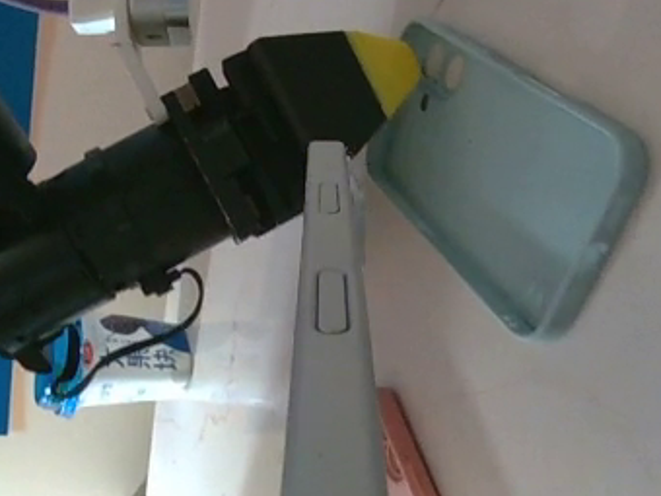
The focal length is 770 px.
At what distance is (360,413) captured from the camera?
0.081 meters

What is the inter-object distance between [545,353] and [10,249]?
0.645 ft

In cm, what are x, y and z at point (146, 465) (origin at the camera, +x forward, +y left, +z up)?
(80.5, 19.8, -23.5)

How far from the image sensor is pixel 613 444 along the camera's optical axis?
0.223m

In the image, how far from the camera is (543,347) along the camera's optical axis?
25.6cm

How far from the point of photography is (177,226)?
0.981 ft

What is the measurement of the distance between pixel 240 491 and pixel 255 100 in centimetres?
30.5

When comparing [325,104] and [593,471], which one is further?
[325,104]

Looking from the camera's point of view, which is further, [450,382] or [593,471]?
[450,382]

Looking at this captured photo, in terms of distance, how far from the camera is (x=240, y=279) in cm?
53.8

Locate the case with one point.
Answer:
(510, 195)

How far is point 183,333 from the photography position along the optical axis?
0.636 meters

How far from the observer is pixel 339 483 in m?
0.071

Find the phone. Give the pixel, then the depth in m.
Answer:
[335,430], 0.078 m

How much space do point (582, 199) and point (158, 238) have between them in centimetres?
15.7

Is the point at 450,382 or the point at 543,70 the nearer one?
the point at 543,70

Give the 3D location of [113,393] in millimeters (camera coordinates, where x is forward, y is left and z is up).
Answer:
(602, 174, -117)

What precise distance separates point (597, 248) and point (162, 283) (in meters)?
0.168

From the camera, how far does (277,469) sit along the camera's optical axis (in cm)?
44.8
